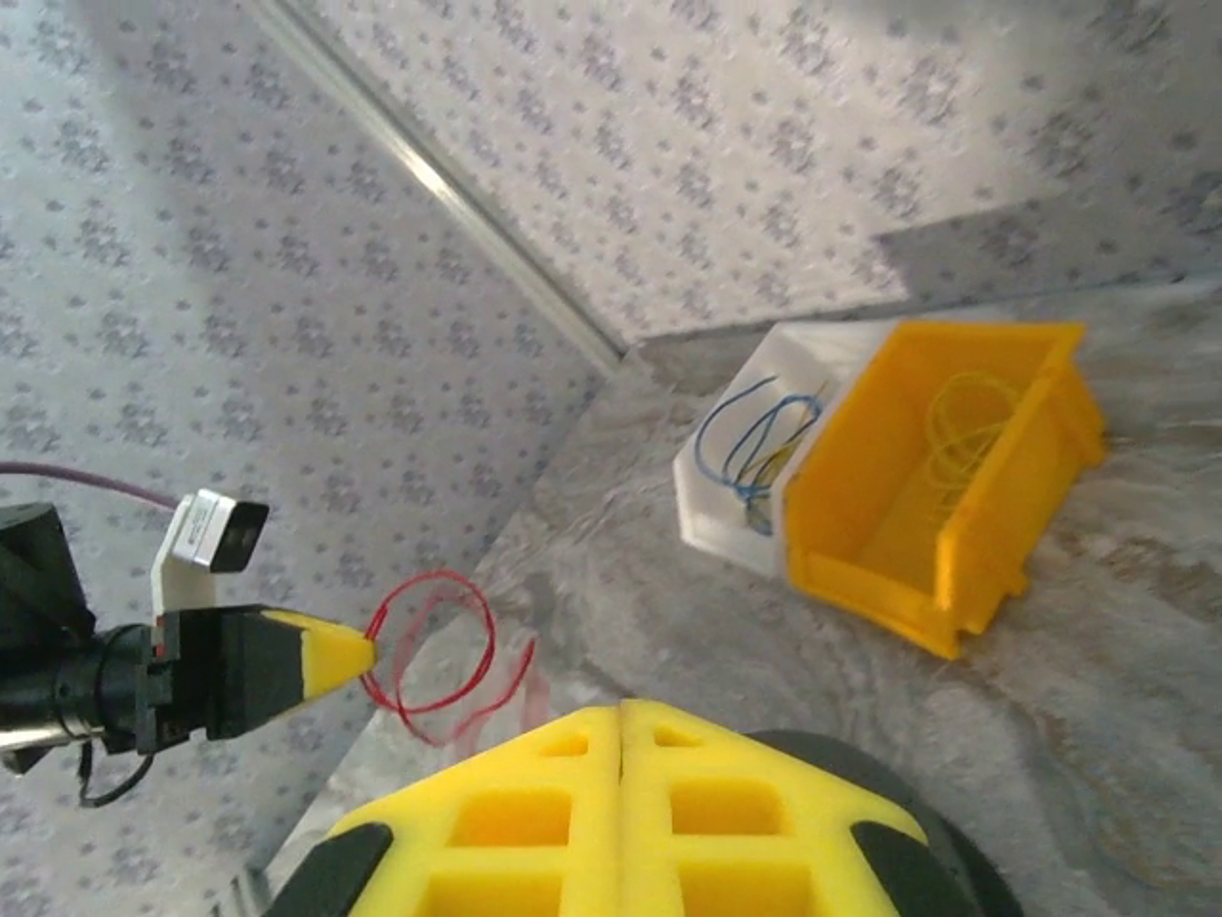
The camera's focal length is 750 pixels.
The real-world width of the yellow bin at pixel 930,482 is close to 132 mm.
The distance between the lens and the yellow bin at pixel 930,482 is 482 mm.
